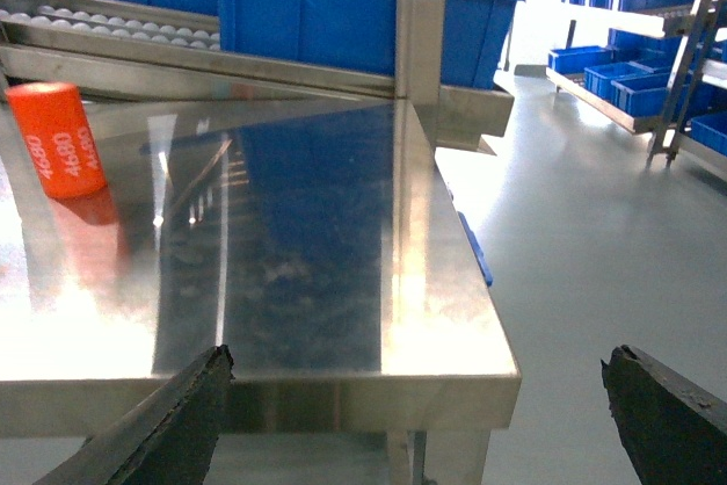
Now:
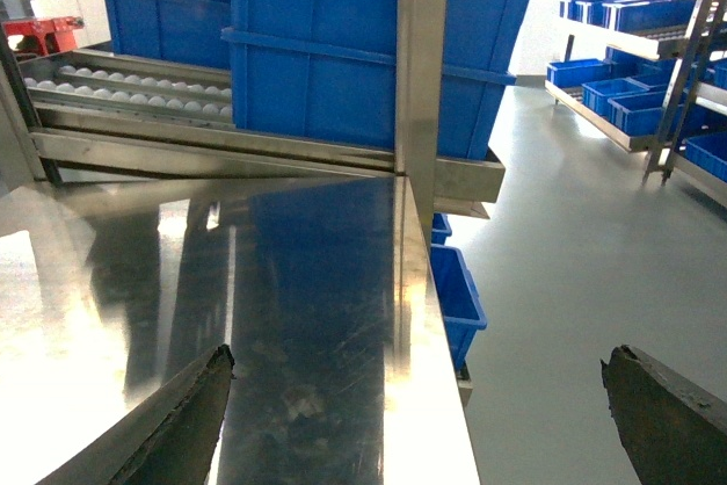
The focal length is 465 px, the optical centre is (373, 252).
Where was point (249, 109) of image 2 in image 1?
[238, 32]
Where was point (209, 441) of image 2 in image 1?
on the gripper
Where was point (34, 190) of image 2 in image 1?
[0, 113]
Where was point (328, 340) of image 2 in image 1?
[318, 216]
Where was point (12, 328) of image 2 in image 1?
out of view
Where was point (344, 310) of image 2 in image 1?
[338, 194]
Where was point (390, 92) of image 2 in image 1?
[390, 10]
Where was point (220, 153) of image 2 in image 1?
[206, 75]
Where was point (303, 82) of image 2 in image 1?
[295, 0]
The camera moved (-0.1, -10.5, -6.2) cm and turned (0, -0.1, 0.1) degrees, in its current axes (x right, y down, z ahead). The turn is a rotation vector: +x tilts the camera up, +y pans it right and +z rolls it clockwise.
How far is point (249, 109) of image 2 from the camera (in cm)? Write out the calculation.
Same point in image 1: (238, 32)
Lens distortion: small
Without the rotation = (238, 32) rotated by (0, 0.1, -0.1) degrees = (238, 32)
Parallax in y = 32 - 109 = -77 px
Pixels from centre = 32 - 252 = -220 px
Depth = (focal length * move down - pixels from centre * move ahead) / parallax = (465 * (-10.5) - (-220) * (-6.2)) / (-77) = (-4882.5 - 1364) / (-77) = -6246.5 / (-77) = 81.1 cm
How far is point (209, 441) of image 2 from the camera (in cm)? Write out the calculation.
Same point in image 1: it moves with the camera, so can't triangulate
Depth by eye ≈ 9.0 cm
